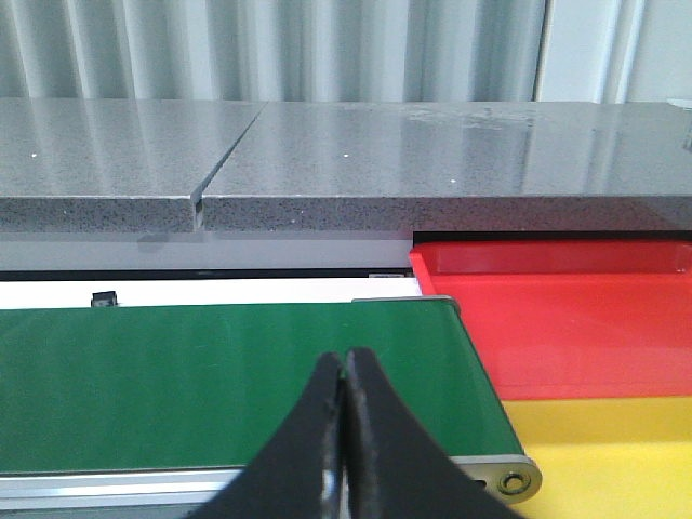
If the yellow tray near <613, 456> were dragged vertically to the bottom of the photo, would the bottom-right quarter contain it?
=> yes
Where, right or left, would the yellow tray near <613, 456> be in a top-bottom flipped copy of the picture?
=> right
